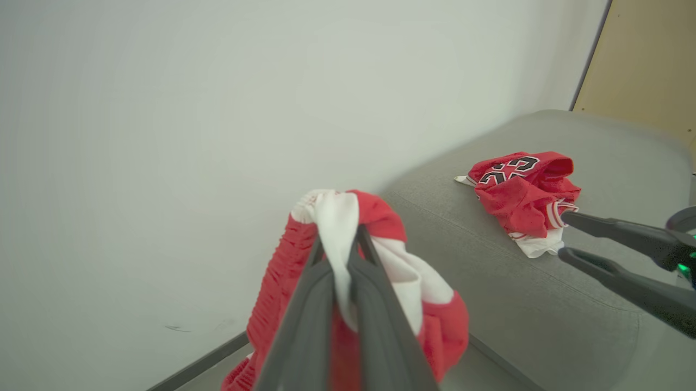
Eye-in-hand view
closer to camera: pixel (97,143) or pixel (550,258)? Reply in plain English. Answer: Pretty sure it's pixel (97,143).
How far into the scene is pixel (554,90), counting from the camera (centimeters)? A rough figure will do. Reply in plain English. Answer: It's roughly 133cm from the lens.
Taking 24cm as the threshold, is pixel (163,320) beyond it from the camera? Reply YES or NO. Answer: YES.
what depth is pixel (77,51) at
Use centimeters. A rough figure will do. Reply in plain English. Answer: 29cm or so.
